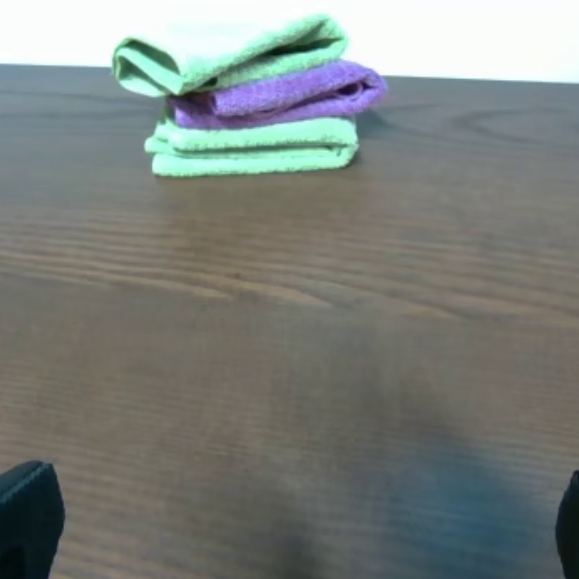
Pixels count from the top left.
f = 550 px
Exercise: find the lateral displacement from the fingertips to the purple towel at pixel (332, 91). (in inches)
Right by 0.8 inches
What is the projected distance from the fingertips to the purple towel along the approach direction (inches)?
Approximately 14.9 inches
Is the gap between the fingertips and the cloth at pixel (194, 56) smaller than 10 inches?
No
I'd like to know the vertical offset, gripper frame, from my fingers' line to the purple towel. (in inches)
Up by 1.3 inches
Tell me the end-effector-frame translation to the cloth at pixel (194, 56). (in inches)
Left by 2.9 inches, then up by 2.4 inches, then forward by 12.5 inches
